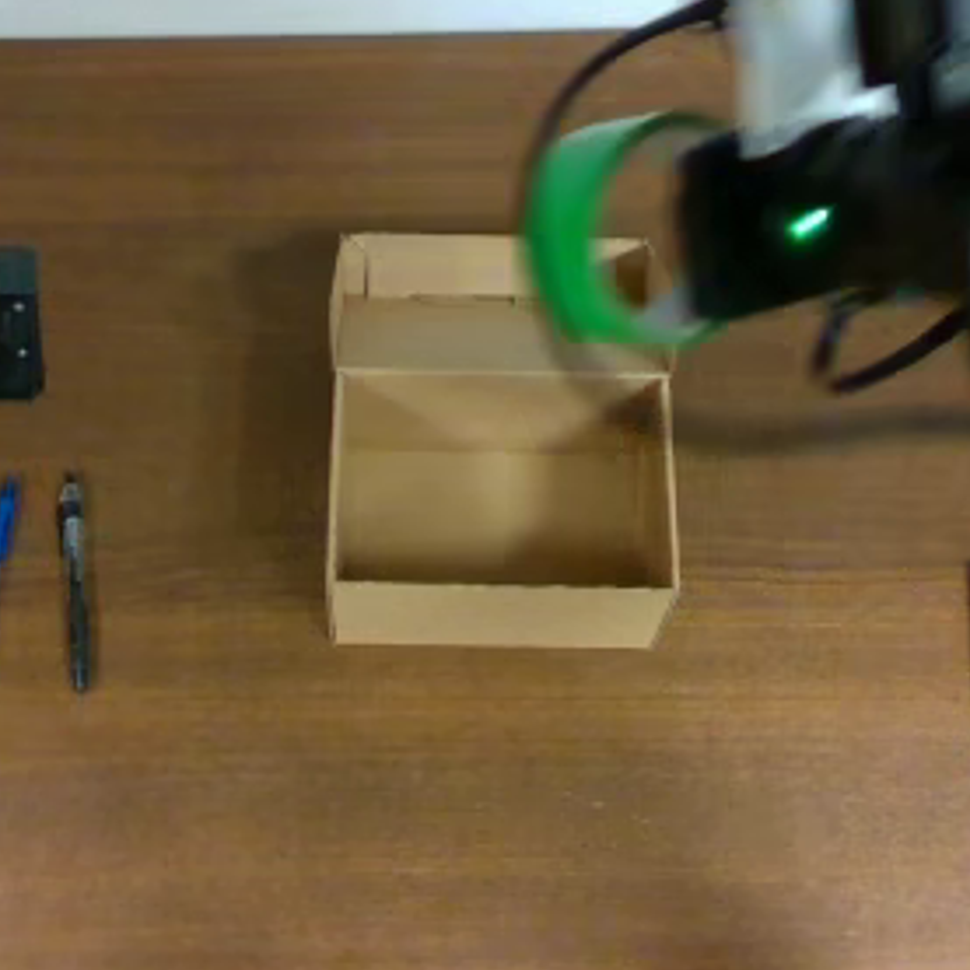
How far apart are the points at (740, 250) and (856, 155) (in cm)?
6.3
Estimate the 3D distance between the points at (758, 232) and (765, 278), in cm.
1.7
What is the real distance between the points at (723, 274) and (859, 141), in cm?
7.1
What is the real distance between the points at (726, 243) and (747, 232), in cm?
0.9
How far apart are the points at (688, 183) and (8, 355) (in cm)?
31.3
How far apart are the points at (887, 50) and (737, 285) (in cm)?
11.7
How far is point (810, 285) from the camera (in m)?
0.60
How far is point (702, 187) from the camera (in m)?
0.58
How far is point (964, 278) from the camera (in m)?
0.44
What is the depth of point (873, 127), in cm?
55.0
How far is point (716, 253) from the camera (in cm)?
58.9
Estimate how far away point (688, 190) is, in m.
0.59
